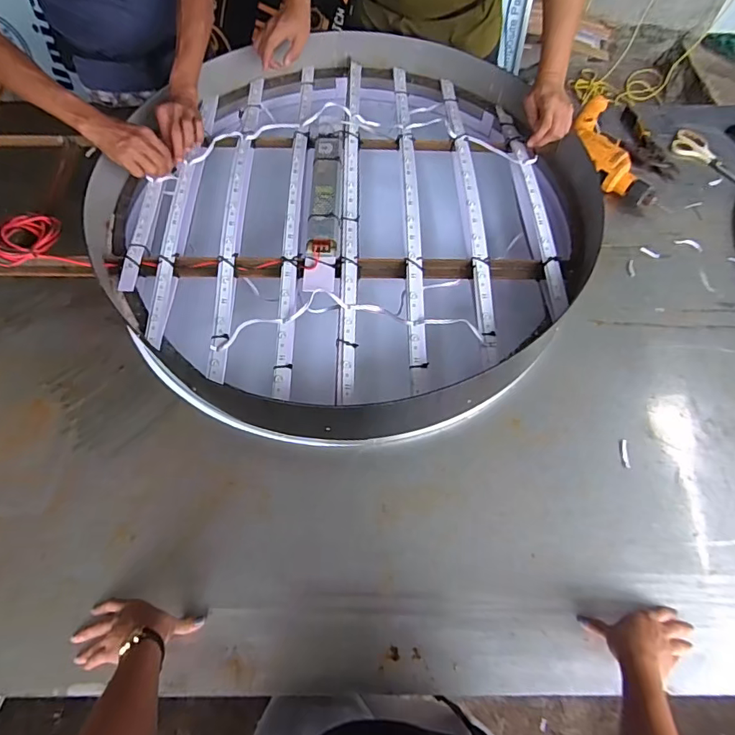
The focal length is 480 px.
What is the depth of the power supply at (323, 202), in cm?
88.4
